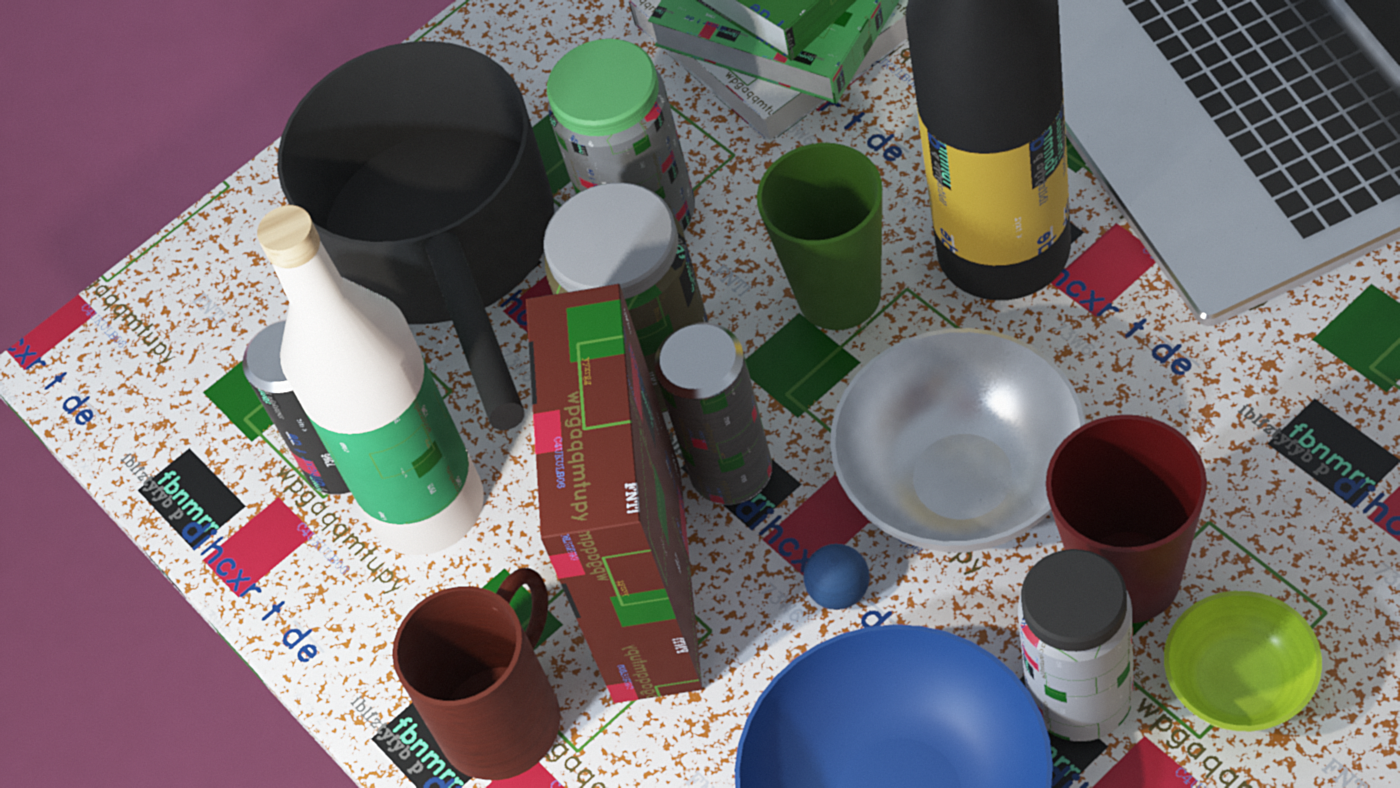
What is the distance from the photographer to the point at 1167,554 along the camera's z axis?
4.388 ft

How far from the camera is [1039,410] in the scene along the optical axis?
58.41 inches

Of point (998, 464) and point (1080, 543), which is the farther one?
point (998, 464)

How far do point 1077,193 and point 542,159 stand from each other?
1.219 feet

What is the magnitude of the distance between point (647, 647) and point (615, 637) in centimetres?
2.4

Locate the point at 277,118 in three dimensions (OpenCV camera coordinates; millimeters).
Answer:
(-477, -311, 2721)

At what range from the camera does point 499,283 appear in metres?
1.611

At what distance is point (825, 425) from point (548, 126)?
0.326 metres

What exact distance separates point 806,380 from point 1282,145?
1.142 feet

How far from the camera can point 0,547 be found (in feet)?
8.103

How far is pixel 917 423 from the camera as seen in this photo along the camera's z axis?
59.38 inches

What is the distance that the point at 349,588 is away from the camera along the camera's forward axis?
1.521 meters

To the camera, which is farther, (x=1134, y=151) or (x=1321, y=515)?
(x=1134, y=151)

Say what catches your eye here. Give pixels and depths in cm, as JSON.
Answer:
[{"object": "bottle", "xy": [370, 396], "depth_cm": 137.5}, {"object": "mug", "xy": [469, 660], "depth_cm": 145.4}]

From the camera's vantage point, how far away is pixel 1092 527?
4.714 ft

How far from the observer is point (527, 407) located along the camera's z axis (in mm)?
1573

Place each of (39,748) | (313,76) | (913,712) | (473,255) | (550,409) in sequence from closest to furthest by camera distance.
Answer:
1. (550,409)
2. (913,712)
3. (473,255)
4. (39,748)
5. (313,76)

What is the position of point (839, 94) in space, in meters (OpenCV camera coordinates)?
(0.094, -0.203, 1.631)
